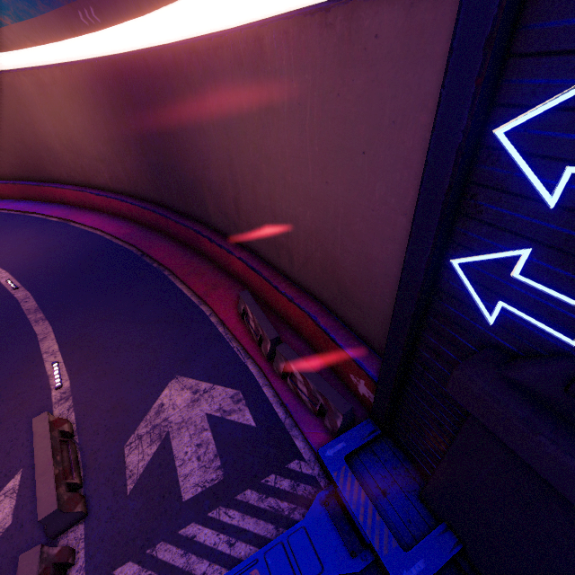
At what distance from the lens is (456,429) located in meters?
4.55

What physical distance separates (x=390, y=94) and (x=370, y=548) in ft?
24.4

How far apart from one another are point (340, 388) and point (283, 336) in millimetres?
2490

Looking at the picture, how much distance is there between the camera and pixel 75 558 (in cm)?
536

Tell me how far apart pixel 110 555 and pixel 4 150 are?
88.2 ft

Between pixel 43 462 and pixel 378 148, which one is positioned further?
pixel 43 462

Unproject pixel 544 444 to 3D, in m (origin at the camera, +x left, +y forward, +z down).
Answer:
(-2.39, 2.67, 1.45)

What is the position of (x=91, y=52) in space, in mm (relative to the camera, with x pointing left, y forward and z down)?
(8791, 12875, -10521)

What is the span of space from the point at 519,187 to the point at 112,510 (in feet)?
28.3

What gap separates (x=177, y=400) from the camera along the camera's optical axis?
7.83 m

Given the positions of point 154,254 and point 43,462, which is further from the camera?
point 154,254

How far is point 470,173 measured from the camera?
10.1 ft

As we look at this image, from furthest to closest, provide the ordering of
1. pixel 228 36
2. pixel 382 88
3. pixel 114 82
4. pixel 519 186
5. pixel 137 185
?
pixel 137 185
pixel 114 82
pixel 228 36
pixel 382 88
pixel 519 186

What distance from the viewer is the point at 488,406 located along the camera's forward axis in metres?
3.09

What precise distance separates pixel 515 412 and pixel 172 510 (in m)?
6.40

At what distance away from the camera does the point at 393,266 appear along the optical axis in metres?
5.39

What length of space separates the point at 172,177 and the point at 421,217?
498 inches

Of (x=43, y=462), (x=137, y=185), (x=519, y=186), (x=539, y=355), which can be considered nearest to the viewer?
(x=519, y=186)

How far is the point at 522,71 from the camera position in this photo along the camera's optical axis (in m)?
2.44

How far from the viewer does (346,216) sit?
6.05 metres

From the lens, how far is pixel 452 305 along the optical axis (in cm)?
385

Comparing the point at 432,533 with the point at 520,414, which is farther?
the point at 432,533

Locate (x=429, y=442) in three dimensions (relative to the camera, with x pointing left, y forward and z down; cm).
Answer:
(-262, 529, 285)
